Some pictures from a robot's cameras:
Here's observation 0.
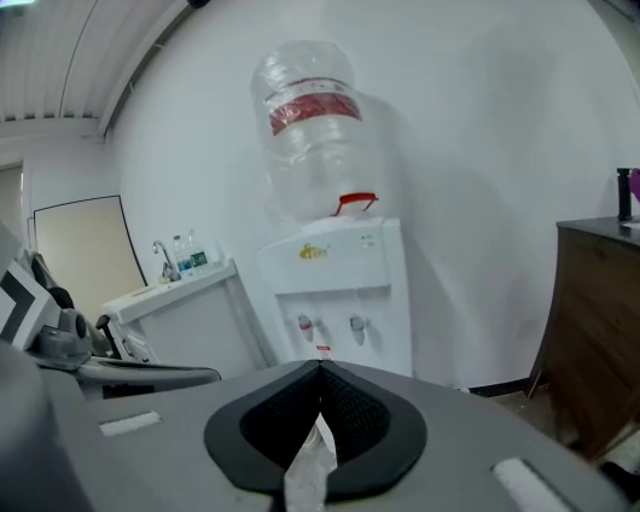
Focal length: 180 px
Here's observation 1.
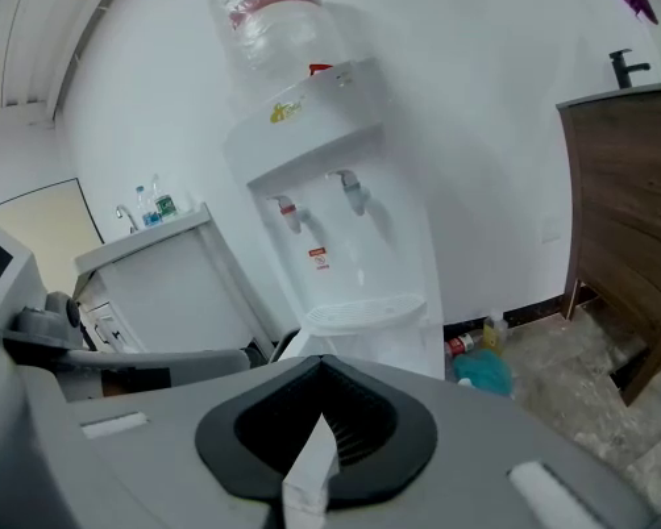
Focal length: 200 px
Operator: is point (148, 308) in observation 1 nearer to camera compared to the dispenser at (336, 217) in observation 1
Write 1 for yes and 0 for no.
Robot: 0
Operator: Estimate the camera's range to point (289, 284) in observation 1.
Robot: 39.5 centimeters
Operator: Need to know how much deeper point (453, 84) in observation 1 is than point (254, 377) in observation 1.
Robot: 25.3 centimeters
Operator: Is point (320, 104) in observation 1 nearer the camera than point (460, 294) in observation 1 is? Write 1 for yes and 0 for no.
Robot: 1
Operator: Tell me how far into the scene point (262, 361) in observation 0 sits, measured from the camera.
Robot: 86.8 centimeters
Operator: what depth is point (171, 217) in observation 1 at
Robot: 55.7 centimeters
